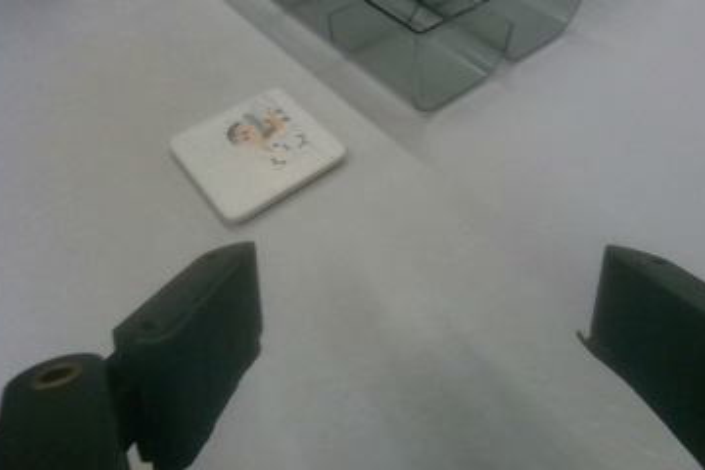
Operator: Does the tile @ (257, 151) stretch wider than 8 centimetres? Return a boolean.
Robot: False
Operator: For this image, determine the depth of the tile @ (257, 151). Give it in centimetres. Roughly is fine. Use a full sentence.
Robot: By my estimate, the tile @ (257, 151) is 18 centimetres from the camera.
